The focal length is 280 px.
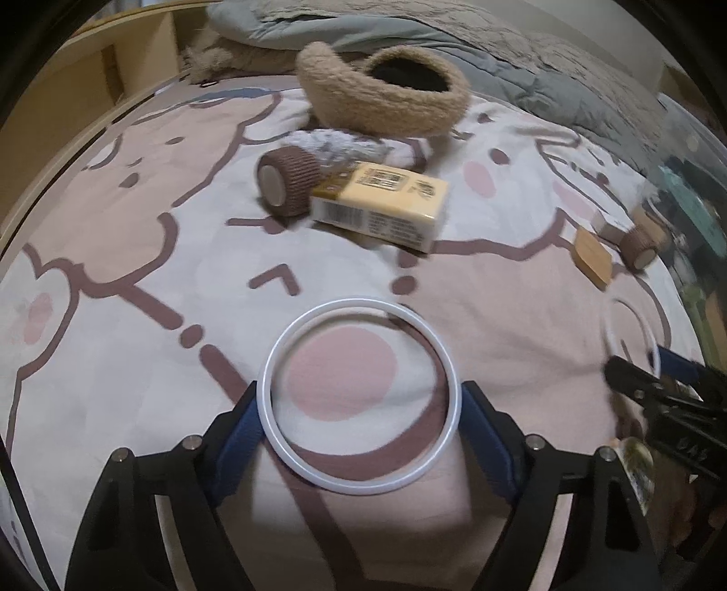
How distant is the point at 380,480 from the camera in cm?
8.9

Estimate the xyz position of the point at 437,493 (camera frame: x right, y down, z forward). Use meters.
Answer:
(0.029, 0.068, 0.086)

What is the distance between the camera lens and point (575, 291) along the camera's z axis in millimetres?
144

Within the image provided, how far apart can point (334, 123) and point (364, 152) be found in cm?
4.4

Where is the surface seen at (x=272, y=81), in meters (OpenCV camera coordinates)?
(-0.178, -0.468, 0.402)

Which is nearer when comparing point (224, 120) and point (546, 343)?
point (546, 343)

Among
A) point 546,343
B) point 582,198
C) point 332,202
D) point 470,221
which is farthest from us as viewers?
point 582,198

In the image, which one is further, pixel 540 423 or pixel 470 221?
pixel 470 221

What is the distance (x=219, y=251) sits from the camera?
151mm

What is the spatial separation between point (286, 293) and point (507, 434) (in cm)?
11.5

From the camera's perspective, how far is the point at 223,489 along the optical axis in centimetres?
6.1

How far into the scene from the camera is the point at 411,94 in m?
0.147

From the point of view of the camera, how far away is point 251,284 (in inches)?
5.46

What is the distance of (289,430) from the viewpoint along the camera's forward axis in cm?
10.0

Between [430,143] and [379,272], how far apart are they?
0.163 m

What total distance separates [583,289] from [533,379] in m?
0.090

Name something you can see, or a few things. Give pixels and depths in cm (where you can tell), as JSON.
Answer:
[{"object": "brown bandage roll", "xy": [289, 182], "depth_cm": 14.6}, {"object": "tan fleece basket", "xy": [386, 96], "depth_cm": 14.6}, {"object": "yellow tissue pack", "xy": [382, 207], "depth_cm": 13.8}, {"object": "cartoon-print bedsheet", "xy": [114, 273]}]

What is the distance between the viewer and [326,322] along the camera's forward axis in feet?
0.416
